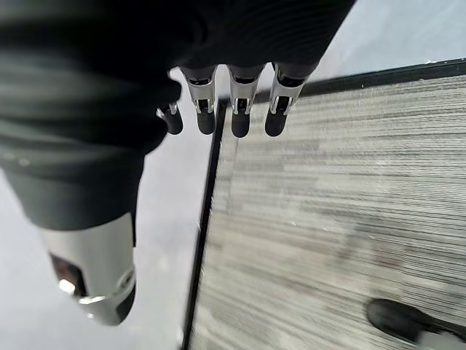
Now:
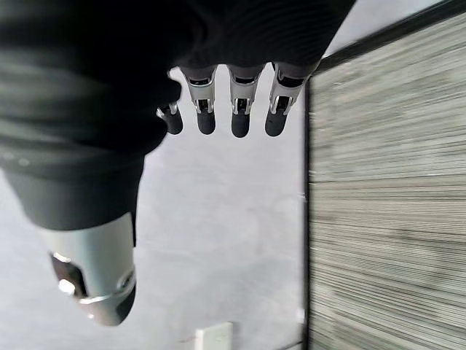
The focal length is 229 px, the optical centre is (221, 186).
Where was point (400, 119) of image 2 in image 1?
[280, 170]
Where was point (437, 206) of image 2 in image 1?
[292, 251]
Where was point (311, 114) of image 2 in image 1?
[221, 144]
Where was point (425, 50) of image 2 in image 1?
[307, 116]
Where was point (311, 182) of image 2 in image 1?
[211, 209]
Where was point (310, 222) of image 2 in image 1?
[204, 246]
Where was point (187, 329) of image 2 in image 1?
out of view
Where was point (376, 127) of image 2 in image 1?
[263, 173]
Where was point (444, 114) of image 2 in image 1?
[309, 175]
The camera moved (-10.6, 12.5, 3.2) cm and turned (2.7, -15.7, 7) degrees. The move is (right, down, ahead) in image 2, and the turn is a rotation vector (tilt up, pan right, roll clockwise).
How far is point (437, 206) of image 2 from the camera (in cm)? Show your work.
Match in image 1: (292, 251)
Lens distortion: small
Corrected for the turn = (292, 251) rotated by (-2.7, 15.7, -7) degrees = (381, 258)
Disparity in x = 381 - 437 = -56 px
Pixels from centre = 381 - 221 = 160 px
Depth = (focal length * move right - pixels from centre * move ahead) / disparity = (229 * (-10.6) - 160 * 3.2) / (-56) = (-2427.4 - 512) / (-56) = -2939.4 / (-56) = 52.5 cm
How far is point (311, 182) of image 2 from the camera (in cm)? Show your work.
Match in image 1: (211, 209)
Lens distortion: small
Corrected for the turn = (211, 209) rotated by (-2.7, 15.7, -7) degrees = (278, 218)
Disparity in y = 218 - 182 = 36 px
Pixels from centre = 218 - 186 = 32 px
Depth = (focal length * move down - pixels from centre * move ahead) / disparity = (229 * 12.5 - 32 * 3.2) / 36 = (2862.5 - 102.4) / 36 = 2760.1 / 36 = 76.7 cm
